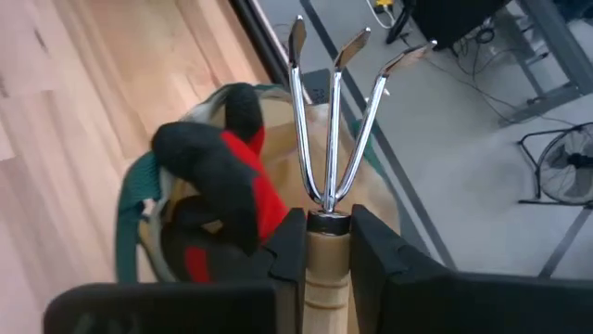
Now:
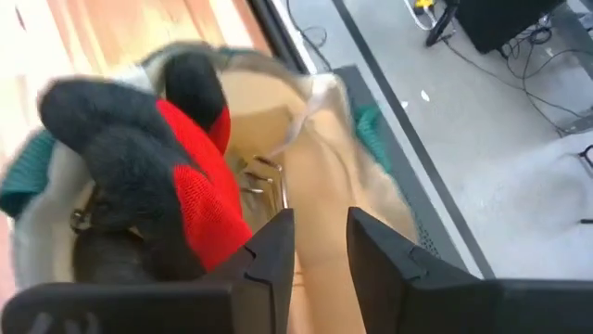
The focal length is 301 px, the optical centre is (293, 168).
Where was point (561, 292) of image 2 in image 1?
on the gripper
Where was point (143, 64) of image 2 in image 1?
[206, 102]
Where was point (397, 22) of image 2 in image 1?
[359, 20]
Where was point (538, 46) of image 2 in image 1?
[484, 45]
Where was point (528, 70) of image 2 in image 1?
[476, 68]
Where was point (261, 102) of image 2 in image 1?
[276, 121]
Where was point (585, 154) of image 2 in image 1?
[522, 142]
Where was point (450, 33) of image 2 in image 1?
[407, 32]
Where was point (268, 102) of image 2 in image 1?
[281, 121]
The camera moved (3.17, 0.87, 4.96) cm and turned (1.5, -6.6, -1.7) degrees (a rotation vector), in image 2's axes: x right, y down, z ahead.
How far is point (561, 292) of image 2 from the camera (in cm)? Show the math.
Same point in image 1: it moves with the camera, so can't triangulate
Estimated depth ≈ 3.5 cm
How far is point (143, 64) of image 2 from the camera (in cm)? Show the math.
Same point in image 1: (206, 102)
Lens distortion: small
Without the rotation = (206, 102) rotated by (-1.5, 6.6, 1.7) degrees = (245, 110)
Disparity in x = 245 - 143 = 102 px
Pixels from centre = 245 - 293 = -48 px
Depth = (focal length * move right - pixels from centre * move ahead) / disparity = (301 * 3.17 - (-48) * 4.96) / 102 = (954.17 - (-238.08)) / 102 = 1192.25 / 102 = 11.7 cm
